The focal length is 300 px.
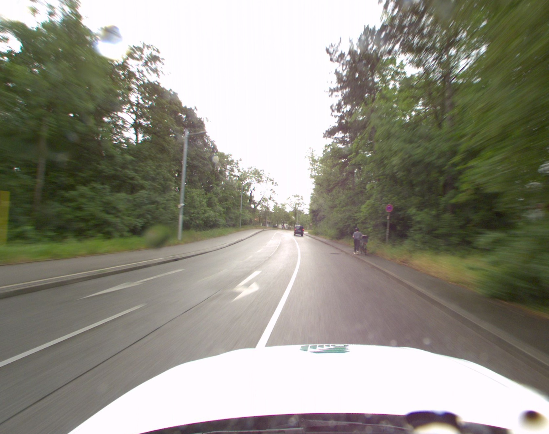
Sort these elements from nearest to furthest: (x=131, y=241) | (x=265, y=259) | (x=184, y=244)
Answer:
1. (x=265, y=259)
2. (x=131, y=241)
3. (x=184, y=244)

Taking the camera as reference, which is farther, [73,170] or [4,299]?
[73,170]

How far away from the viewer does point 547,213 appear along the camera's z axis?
13.5 feet

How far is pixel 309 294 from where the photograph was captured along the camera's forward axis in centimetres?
708

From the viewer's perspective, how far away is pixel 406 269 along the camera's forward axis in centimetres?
995

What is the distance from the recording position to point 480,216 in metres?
12.5

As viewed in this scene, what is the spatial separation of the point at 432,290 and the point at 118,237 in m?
18.2

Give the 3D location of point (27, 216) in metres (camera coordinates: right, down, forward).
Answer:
(-13.46, 0.03, 19.08)

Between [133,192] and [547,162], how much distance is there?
28.1 meters

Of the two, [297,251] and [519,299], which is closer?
[519,299]

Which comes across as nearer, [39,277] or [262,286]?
[262,286]

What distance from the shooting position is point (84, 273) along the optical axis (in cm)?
1000

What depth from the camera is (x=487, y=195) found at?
1226cm

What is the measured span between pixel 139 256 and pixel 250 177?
67440 millimetres

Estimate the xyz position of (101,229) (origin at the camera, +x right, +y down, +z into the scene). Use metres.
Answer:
(-9.79, 0.78, 19.17)

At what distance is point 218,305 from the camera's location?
6.45 metres

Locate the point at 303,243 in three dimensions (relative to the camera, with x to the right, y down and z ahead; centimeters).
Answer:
(299, 260, 2877)

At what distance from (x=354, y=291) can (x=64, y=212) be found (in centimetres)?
1773

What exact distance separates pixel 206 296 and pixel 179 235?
719 inches

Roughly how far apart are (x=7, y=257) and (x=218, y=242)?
1679 cm

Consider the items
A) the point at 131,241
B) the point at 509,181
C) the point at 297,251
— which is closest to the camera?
the point at 509,181

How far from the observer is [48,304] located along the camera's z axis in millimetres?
6796

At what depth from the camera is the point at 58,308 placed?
21.2 feet
